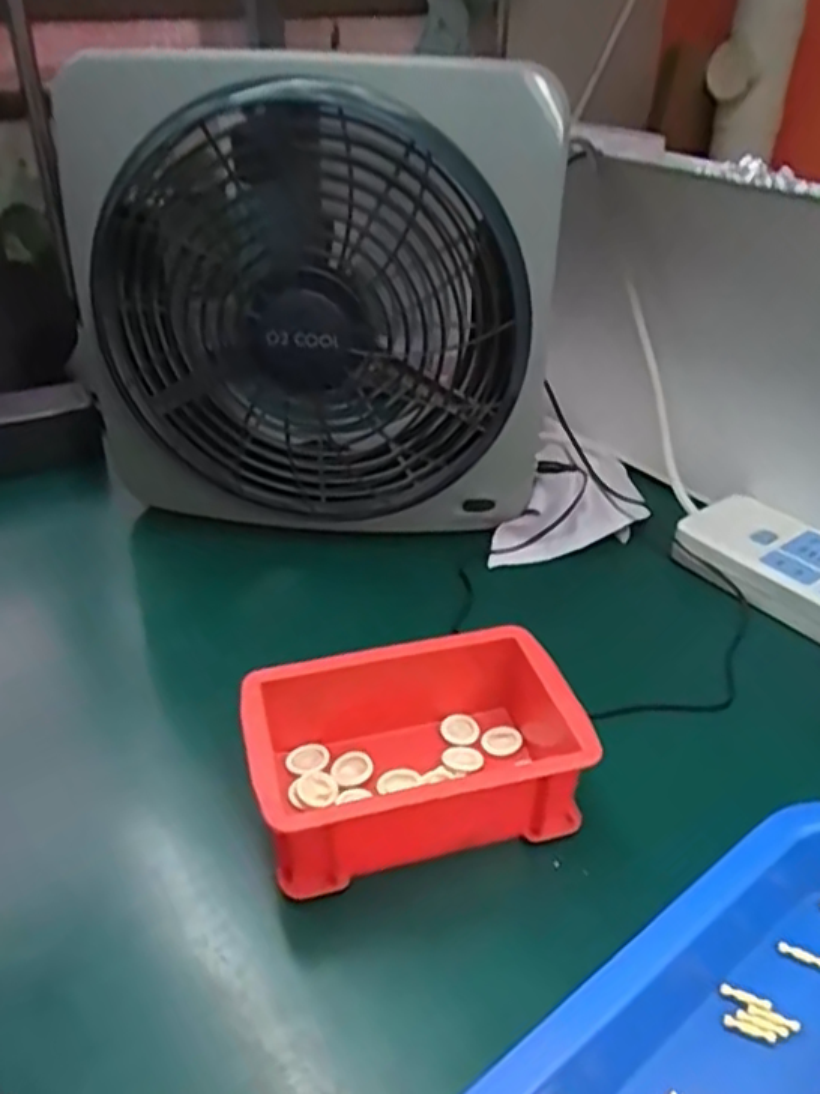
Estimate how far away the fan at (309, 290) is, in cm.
54.9
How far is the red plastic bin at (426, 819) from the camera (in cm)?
39.7
